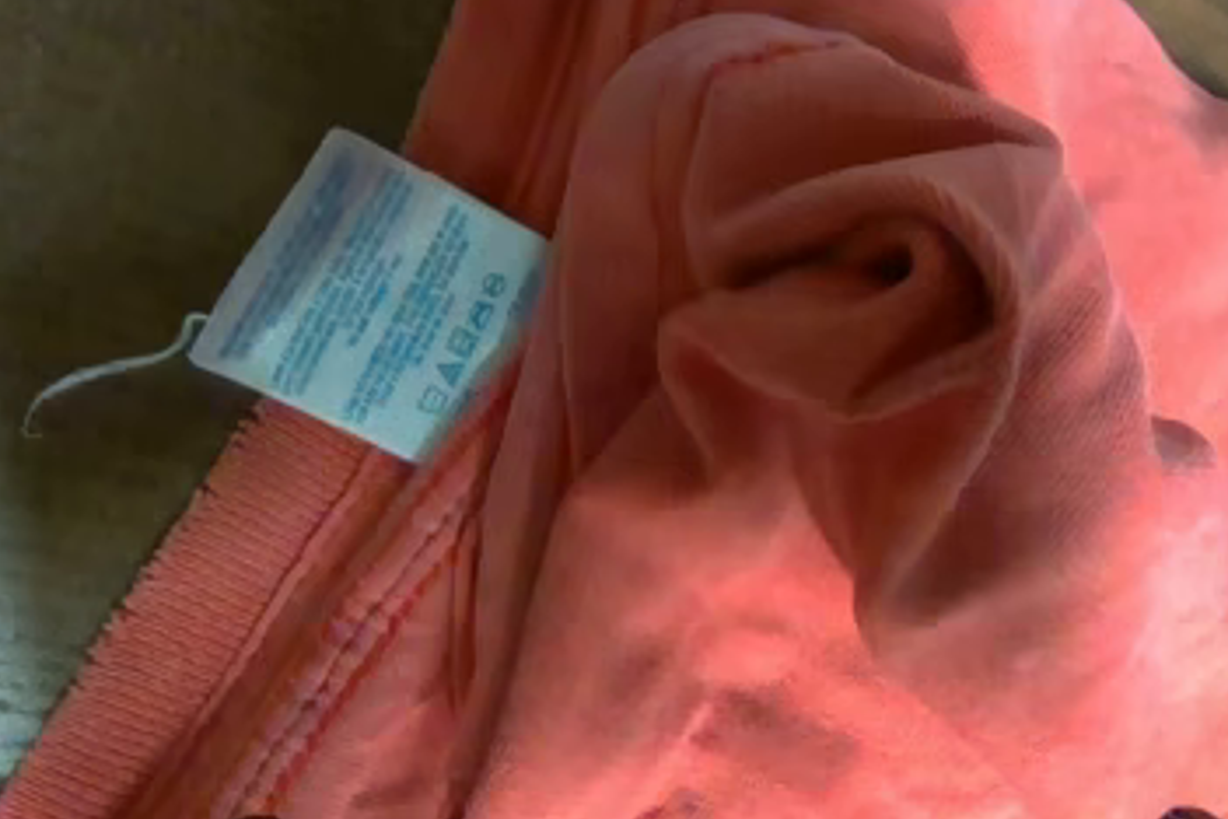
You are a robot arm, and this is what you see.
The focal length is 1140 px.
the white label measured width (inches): 1.2
